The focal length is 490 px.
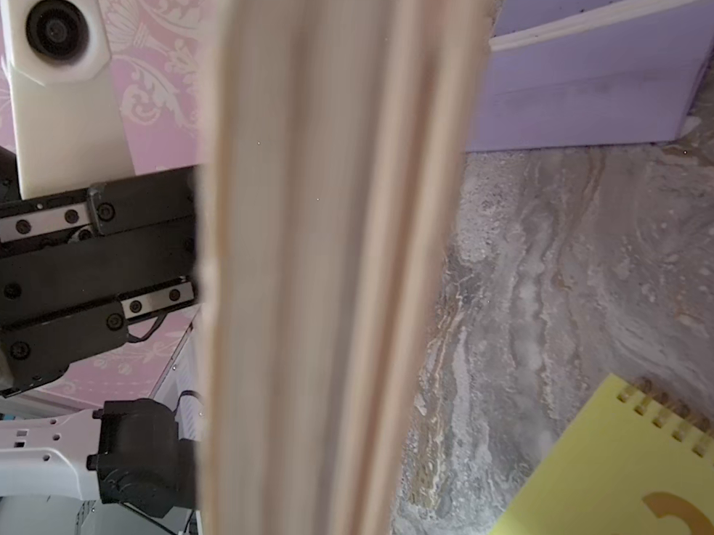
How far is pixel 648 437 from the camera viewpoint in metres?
0.239

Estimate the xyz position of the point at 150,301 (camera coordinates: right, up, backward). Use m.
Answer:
(-0.101, -0.015, -0.224)

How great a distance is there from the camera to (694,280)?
0.266 meters

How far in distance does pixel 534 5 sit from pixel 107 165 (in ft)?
1.074

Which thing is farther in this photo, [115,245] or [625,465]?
[625,465]

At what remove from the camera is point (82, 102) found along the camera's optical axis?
18.9 cm

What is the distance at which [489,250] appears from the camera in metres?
0.362

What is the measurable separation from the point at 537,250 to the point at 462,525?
6.43 inches

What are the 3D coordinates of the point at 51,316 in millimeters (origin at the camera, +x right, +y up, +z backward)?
(-132, -20, -191)

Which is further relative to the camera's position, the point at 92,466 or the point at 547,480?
the point at 92,466

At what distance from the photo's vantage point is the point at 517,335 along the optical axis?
322 mm

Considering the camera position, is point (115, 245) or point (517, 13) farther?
point (517, 13)

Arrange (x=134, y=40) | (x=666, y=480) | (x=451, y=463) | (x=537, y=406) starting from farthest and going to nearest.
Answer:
(x=134, y=40)
(x=451, y=463)
(x=537, y=406)
(x=666, y=480)

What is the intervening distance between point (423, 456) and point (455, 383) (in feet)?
0.165

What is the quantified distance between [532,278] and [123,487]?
0.353m

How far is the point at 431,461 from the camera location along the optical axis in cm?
33.1

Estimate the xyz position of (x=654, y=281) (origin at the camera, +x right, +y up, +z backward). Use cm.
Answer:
(14.4, -0.9, -27.9)

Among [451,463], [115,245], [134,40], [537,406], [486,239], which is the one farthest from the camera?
[134,40]

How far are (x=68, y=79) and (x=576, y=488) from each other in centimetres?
28.1

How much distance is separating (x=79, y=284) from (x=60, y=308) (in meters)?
0.013

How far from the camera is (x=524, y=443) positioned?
0.292 m

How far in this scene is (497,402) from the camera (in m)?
0.313

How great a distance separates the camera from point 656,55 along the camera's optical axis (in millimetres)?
321
